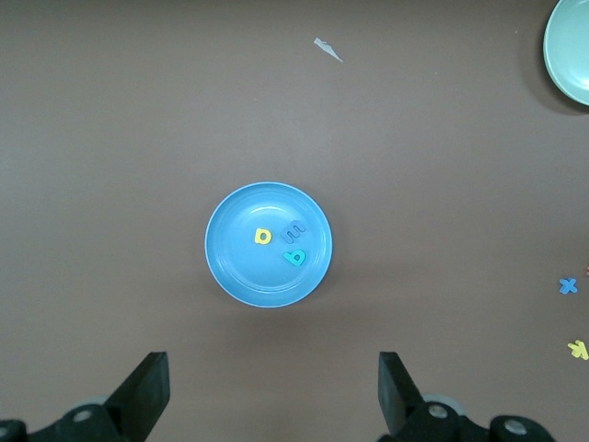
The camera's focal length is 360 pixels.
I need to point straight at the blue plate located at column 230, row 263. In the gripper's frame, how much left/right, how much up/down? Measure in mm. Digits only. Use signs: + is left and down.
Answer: [98, 36]
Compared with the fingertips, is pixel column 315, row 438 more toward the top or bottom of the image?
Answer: bottom
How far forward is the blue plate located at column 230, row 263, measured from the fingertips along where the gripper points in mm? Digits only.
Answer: 407
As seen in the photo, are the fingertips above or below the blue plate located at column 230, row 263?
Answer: below
